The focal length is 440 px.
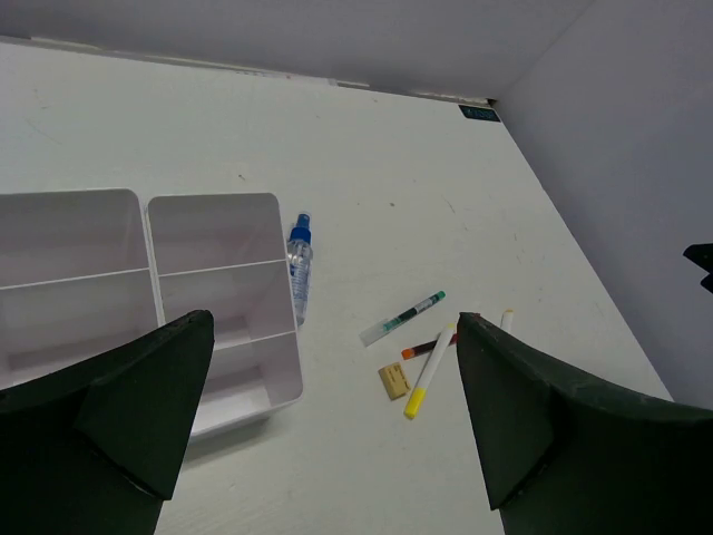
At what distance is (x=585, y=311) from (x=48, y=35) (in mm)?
813

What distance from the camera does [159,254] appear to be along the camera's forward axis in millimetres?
330

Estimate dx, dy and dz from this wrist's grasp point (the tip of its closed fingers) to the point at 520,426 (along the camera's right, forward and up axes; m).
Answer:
(0.042, -0.058, -0.016)

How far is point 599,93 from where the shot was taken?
765 mm

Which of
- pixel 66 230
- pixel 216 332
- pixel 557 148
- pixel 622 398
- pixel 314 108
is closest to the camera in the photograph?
pixel 622 398

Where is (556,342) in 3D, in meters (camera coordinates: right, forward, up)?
(0.298, 0.621, -0.101)

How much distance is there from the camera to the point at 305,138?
57.7cm

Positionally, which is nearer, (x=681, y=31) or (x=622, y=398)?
(x=622, y=398)

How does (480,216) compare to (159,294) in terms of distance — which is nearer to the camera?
(159,294)

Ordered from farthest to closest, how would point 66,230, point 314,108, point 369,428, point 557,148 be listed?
point 557,148
point 314,108
point 369,428
point 66,230

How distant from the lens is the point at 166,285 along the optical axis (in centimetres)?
29.6

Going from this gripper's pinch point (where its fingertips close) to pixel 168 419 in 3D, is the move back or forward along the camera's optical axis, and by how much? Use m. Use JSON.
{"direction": "back", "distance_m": 0.035}

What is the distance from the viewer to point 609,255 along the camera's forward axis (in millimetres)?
786

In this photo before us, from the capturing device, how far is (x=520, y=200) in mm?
759

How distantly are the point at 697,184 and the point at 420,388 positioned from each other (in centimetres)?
57.0

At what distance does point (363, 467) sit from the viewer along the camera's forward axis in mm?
404

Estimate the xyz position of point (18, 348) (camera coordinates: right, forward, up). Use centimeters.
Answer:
(-23.7, 31.0, -5.5)

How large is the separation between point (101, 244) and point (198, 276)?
0.073 m

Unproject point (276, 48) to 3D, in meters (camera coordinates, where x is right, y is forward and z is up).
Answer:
(-0.100, 0.609, 0.313)

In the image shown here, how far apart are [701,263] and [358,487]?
0.394 metres

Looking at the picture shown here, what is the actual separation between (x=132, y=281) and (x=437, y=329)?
35.4 cm

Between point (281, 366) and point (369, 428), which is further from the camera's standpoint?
point (369, 428)

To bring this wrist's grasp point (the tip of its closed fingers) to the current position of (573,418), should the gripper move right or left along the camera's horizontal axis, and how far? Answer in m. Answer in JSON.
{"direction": "right", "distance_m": 0.042}

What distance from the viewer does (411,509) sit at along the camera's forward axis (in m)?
0.407

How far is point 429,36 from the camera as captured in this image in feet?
2.265

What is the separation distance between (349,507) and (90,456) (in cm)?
35.0

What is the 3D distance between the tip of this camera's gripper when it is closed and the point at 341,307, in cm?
32.9
